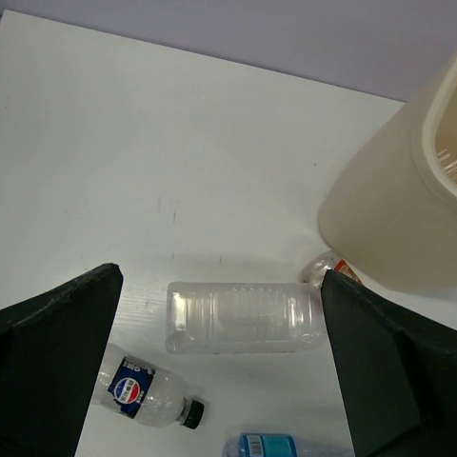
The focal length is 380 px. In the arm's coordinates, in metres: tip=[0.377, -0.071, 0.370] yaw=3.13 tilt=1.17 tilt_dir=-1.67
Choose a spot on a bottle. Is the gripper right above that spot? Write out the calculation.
Bottle: at (145, 392)
Where the gripper would land: (182, 314)
Offset right in the picture ≈ -0.035 m
Offset up in the picture ≈ -0.082 m
Picture right, in the arm's axes = (cos(yaw), sin(yaw)) = (cos(3.13), sin(3.13)) = (-1.000, 0.012)
Picture up, in the arm's axes = (-sin(yaw), cos(yaw)) = (-0.012, -1.000)
Move = offset right · picture right + offset up · picture up = -0.035 · (-1.000, 0.012) + (-0.082) · (-0.012, -1.000) = (0.036, 0.082) m
New position = tip + move = (0.377, -0.071) + (0.036, 0.082) = (0.413, 0.011) m
Length of the move = √(0.036² + 0.082²) = 0.090 m
Lined up (within 0.02 m)? 0.090 ≥ 0.02, so no
